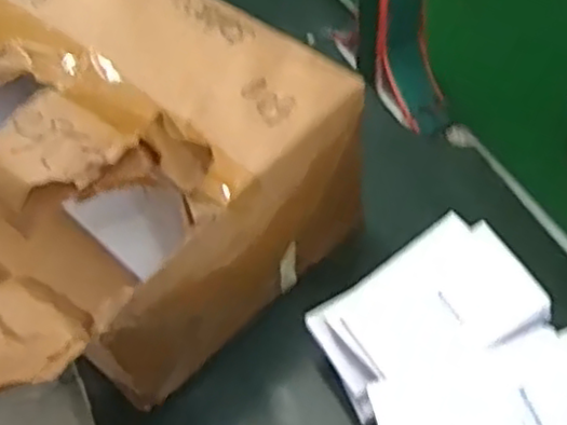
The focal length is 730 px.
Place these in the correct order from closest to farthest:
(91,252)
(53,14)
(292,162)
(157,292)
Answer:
(157,292)
(292,162)
(53,14)
(91,252)

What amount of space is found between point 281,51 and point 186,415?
277mm

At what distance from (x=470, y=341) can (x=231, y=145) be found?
0.645 ft

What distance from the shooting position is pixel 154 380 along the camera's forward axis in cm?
49.4

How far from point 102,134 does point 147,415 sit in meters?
0.214

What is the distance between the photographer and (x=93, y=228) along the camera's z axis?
63.7 cm

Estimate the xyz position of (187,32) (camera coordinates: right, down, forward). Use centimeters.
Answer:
(-7.2, -13.3, 54.7)

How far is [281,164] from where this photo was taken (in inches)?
18.75

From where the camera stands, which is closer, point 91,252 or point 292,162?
point 292,162

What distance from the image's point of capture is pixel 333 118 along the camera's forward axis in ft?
1.621

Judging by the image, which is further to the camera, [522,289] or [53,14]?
[53,14]

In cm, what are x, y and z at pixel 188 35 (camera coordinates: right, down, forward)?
(-7.1, -13.1, 54.4)

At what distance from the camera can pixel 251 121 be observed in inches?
19.30

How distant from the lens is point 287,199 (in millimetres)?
502

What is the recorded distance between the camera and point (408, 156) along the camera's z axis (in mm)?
686

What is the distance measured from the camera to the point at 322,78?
1.672 ft

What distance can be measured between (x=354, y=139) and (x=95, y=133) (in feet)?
0.611

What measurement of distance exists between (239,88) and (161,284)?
6.11 inches

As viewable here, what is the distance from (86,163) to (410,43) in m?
0.342

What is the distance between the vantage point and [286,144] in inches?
18.89

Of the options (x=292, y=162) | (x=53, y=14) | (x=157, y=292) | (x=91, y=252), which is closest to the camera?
(x=157, y=292)

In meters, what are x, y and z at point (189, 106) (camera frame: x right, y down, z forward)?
(-0.065, -0.072, 0.501)

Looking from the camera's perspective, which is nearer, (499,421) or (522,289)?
(499,421)
